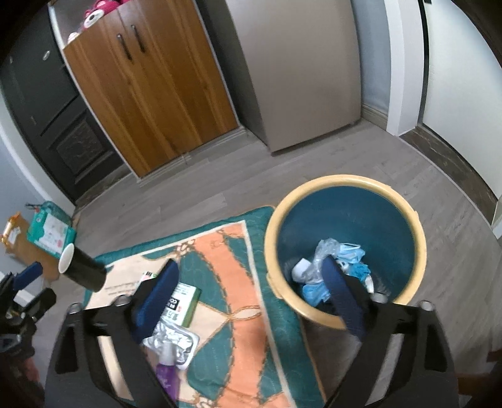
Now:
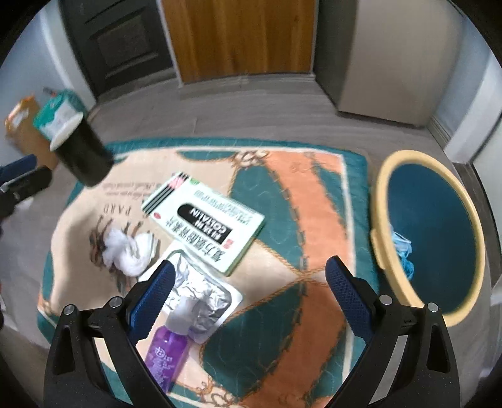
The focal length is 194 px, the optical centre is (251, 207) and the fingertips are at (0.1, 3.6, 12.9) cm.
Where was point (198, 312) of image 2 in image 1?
[176, 351]
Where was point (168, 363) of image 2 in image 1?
[165, 383]
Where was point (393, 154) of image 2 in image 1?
[284, 200]
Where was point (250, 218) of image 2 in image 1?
[188, 290]
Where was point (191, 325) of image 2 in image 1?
[175, 359]
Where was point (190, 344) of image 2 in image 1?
[178, 372]
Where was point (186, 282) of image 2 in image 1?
[165, 336]
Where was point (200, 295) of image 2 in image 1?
[174, 341]
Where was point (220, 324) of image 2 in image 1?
[191, 356]
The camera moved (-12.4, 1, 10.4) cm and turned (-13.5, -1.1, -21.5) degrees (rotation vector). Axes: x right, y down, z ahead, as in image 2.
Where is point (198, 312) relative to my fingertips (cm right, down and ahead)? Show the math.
In image 1: (176, 351)
Lens distortion: too large to triangulate
Estimated depth ~ 16.0 cm
Right of the camera ~ -5.0 cm
Down from the camera ~ 10.0 cm
Offset = (right, down, depth) - fingertips = (-5.0, 10.0, 16.0) - (0.1, 3.6, 12.9) = (-5.1, 6.4, 3.1) cm
If I closed now, would that point be between the fingertips? no
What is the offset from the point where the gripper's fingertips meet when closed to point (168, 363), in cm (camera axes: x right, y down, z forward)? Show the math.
In image 1: (165, 383)
Lens distortion: too large to triangulate
Estimated depth ~ 11.8 cm
Right of the camera ~ -7.4 cm
Down from the camera ~ 13.8 cm
Offset = (right, down, depth) - fingertips = (-7.4, 13.8, 11.8) - (0.1, 3.6, 12.9) = (-7.5, 10.2, -1.1) cm
If I closed now, would that point be between the fingertips? no
